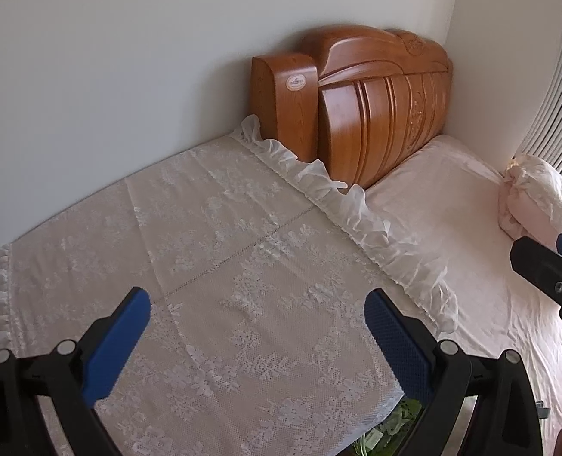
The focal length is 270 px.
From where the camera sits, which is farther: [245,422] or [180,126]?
[180,126]

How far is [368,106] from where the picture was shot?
694 mm

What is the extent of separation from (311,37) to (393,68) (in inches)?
15.34

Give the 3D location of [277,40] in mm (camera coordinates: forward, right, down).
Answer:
(511, 1, -441)

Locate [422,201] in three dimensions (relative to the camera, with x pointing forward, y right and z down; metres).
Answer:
(0.983, 0.587, -0.104)

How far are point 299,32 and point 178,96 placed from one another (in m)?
0.349

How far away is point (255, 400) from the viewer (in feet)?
0.859

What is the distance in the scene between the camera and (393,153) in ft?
3.148

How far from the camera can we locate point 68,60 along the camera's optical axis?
10.29 inches

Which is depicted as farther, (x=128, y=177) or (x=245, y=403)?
(x=128, y=177)

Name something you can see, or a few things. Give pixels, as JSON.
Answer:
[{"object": "basket", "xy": [395, 431]}]

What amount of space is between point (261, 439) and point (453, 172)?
1.419 m

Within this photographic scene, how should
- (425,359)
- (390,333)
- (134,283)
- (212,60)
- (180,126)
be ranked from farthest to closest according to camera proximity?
(180,126), (212,60), (134,283), (390,333), (425,359)

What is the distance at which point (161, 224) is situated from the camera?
40.9cm

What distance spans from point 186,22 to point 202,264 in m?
0.442

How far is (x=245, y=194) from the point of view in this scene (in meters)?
0.471

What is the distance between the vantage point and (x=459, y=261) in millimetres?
816

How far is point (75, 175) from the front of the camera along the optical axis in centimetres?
39.4
